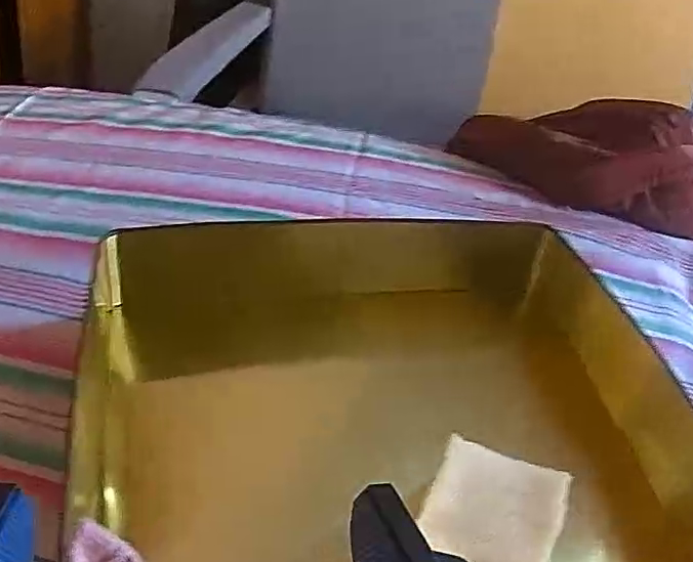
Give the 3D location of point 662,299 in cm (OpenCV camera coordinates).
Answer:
(25.1, 1.0, 45.2)

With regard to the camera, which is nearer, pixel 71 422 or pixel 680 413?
pixel 71 422

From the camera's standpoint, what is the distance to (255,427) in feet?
0.96

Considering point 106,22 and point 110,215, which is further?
point 106,22

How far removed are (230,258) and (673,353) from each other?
1.005 ft

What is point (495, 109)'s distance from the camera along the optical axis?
104.0cm

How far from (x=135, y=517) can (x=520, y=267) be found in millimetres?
279

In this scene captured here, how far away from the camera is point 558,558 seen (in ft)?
0.85

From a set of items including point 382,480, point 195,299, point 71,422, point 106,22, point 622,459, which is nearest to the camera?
point 71,422

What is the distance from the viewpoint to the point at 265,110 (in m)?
1.10

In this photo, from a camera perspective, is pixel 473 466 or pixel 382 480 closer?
pixel 473 466

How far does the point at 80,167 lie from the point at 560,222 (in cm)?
39.4

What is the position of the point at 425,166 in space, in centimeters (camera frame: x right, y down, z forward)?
(7.2, -10.0, 54.8)

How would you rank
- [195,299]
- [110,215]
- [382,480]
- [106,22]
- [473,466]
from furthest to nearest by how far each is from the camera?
1. [106,22]
2. [110,215]
3. [195,299]
4. [382,480]
5. [473,466]

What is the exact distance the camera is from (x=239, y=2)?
1087 millimetres

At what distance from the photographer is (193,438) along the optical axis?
279 millimetres

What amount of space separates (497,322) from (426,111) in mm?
745

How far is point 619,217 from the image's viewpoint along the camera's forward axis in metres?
0.53

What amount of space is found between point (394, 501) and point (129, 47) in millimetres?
1493

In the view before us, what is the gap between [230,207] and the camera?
444 mm

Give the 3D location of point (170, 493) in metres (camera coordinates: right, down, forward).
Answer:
(-0.074, 0.092, 0.254)

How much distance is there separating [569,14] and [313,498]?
38.24 inches

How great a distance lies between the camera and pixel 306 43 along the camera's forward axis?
3.429 ft
